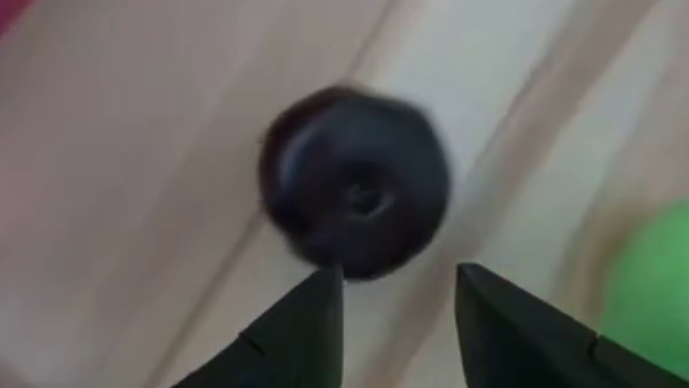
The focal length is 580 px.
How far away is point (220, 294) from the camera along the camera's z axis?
0.194 m

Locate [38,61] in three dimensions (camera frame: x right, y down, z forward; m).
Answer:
(-0.101, -0.044, 0.188)

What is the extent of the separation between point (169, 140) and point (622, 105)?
162 millimetres

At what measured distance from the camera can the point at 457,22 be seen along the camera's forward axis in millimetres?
202

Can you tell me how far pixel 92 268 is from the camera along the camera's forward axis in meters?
0.190

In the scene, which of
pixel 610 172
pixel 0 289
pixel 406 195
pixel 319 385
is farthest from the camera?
pixel 610 172

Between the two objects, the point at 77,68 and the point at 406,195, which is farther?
the point at 77,68

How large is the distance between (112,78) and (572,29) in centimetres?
16.3

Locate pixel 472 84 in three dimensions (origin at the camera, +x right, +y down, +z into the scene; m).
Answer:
(0.045, -0.039, 0.202)

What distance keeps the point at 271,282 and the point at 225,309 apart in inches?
0.69

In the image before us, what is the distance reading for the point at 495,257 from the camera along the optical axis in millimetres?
203

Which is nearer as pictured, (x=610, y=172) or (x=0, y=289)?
(x=0, y=289)

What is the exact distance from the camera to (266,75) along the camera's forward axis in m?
0.195

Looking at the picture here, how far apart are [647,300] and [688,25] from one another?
11.5 cm

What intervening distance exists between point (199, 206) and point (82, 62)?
0.061 metres

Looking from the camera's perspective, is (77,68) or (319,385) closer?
(319,385)

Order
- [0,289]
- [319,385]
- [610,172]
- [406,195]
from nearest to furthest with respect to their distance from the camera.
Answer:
[319,385] < [406,195] < [0,289] < [610,172]

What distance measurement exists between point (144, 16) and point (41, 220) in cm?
7.5

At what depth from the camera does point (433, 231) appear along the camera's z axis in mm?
158

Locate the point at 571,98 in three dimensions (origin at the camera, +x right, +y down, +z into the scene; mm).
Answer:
(82, -35, 206)

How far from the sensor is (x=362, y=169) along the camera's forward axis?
5.84 inches

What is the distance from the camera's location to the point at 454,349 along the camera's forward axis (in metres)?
0.201

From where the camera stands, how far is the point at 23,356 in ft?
0.615
